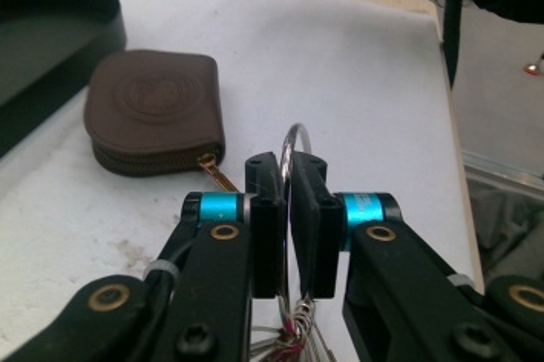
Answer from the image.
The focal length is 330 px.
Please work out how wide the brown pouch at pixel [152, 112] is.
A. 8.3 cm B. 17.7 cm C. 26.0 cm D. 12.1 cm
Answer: A
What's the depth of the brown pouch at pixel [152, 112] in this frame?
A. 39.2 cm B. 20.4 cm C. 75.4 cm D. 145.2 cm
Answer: B
